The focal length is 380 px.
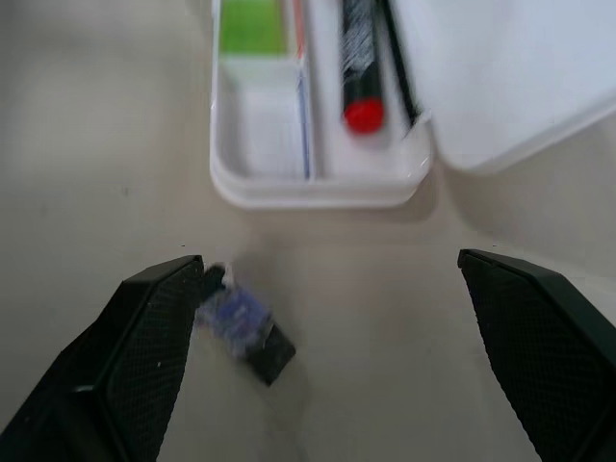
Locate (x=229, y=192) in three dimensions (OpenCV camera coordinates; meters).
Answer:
(-0.023, -0.012, 0.122)

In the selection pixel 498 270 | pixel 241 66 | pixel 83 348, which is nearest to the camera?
pixel 83 348

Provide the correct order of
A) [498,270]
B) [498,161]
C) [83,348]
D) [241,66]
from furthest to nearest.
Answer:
[241,66] → [498,161] → [498,270] → [83,348]

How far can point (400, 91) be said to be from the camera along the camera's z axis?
5.81 inches

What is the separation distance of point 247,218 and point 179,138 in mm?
45

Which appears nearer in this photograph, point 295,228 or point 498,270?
point 498,270

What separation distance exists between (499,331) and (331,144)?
0.088 metres

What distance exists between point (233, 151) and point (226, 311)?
0.059 m

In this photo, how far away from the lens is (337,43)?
163mm

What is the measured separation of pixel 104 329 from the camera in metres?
0.062

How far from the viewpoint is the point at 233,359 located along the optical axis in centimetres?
11.2

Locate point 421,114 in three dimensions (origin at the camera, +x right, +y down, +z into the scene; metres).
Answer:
(0.043, -0.043, 0.137)

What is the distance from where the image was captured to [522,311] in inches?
2.93

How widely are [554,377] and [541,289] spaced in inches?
0.60

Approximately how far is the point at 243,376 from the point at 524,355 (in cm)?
7.3

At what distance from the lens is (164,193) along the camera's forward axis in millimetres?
132

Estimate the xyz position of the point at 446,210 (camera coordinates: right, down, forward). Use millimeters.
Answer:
(52, -8, 136)

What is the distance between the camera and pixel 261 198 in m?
0.121

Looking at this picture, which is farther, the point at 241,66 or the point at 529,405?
the point at 241,66

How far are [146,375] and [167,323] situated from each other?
0.012 m

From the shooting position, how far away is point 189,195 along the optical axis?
0.435 ft

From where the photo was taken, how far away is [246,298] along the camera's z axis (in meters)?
0.108

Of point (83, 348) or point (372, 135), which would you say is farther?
point (372, 135)
